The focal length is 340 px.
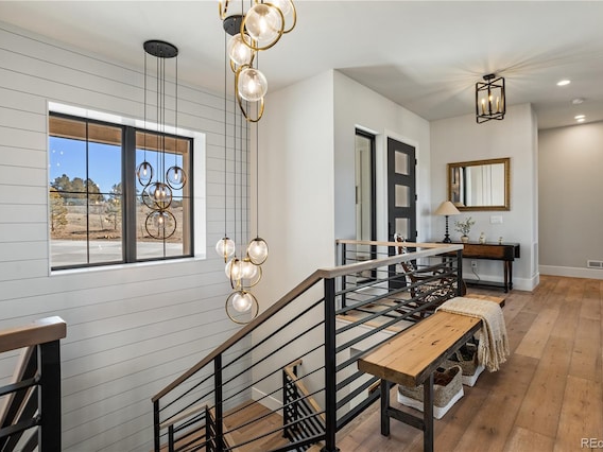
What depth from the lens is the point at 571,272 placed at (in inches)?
249

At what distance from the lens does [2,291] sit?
283cm

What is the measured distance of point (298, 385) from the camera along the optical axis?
4.09 metres

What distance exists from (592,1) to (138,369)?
17.0ft

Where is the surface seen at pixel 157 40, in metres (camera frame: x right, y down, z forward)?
(-1.29, -1.67, 3.11)

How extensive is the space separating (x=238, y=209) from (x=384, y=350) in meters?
3.05

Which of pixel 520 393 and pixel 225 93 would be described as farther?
pixel 225 93

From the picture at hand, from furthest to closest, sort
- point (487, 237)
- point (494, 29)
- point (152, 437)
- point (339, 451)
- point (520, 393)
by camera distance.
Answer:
point (487, 237) > point (152, 437) > point (494, 29) > point (520, 393) > point (339, 451)

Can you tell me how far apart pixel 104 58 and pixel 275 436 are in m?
4.37

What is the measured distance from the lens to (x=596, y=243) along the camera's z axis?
19.9 feet

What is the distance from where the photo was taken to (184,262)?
13.2 ft

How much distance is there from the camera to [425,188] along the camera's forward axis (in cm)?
591

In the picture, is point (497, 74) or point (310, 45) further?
point (497, 74)

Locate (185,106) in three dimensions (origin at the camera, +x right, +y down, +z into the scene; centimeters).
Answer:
(-135, -139, 399)

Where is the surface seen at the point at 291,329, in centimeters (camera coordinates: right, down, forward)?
(-12, 125, 413)

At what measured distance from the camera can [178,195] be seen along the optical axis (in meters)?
4.16

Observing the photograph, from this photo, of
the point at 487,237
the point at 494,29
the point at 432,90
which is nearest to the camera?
the point at 494,29

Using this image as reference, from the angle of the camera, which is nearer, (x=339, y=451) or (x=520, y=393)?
(x=339, y=451)

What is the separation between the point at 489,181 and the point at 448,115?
4.27 ft

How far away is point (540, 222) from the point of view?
661 centimetres

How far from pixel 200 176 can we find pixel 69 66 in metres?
1.61

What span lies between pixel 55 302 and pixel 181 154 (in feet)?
6.72

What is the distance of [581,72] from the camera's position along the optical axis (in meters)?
3.83
